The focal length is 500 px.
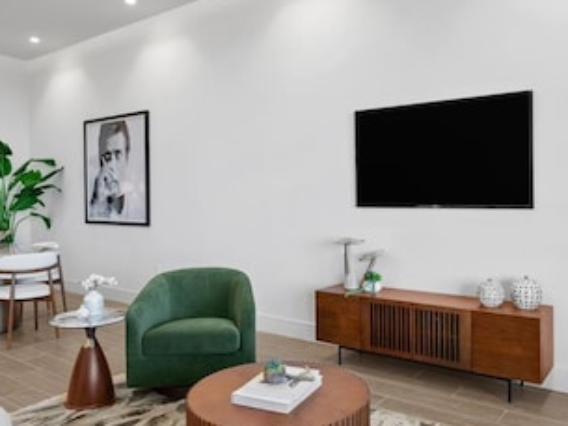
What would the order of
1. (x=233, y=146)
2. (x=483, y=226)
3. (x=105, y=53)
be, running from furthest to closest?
(x=105, y=53)
(x=233, y=146)
(x=483, y=226)

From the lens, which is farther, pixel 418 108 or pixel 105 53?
pixel 105 53

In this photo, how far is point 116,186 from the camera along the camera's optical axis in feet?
20.2

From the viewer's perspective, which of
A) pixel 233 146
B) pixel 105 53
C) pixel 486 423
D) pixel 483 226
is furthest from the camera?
pixel 105 53

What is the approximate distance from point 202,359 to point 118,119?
3910 mm

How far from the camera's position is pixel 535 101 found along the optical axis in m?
3.13

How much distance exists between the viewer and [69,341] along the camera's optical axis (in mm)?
4527

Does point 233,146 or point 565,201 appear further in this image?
point 233,146

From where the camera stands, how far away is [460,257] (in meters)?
3.48

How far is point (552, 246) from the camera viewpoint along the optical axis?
3.09 metres

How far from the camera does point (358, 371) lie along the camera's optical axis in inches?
142

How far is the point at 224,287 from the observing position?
3.44m

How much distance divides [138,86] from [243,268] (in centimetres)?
258

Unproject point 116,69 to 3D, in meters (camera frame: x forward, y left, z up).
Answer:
(6.14, 2.00, 1.74)

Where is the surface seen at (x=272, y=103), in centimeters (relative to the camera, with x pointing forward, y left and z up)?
(455, 8, 101)

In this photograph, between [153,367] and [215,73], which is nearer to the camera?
[153,367]

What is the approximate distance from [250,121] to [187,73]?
1.10m

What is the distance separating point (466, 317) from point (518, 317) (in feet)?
1.05

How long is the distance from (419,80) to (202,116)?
7.86ft

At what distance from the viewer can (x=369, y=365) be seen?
3.70 m

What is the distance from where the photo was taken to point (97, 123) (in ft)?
20.8

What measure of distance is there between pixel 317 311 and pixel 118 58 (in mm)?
4175

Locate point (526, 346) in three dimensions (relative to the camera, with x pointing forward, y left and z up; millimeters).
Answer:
(2856, -1445, -795)
